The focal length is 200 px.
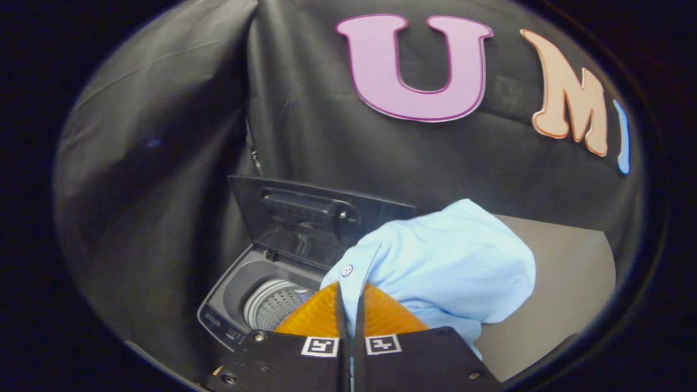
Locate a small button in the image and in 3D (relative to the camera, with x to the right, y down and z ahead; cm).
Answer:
(347, 271), at (-0.1, 6.4, 14.1)

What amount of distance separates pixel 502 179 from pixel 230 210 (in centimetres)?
67.3

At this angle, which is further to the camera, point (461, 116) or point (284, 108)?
point (284, 108)

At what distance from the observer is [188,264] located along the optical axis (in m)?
0.366

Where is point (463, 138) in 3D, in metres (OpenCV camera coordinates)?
(0.226, -0.131, 0.338)

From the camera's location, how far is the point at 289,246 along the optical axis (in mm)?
386

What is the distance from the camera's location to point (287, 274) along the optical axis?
0.401m

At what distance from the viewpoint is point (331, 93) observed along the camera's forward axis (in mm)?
395

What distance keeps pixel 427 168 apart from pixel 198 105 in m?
0.548

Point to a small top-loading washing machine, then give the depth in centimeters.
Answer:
(230, 308), 29.4 centimeters

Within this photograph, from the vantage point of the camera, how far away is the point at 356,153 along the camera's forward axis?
461mm

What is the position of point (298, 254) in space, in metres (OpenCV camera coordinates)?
(-0.102, 0.134, 0.385)

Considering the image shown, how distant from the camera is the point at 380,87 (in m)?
0.347

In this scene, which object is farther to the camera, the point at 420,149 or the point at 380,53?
the point at 420,149

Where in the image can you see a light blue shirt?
(452, 253)

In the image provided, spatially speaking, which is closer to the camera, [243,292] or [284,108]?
[243,292]

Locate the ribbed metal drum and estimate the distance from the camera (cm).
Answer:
[275, 302], 41.2 cm

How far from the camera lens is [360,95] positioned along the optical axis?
1.235ft

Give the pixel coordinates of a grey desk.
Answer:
(564, 280)

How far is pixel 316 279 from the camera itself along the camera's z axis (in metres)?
0.364

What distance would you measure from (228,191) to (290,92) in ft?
1.081
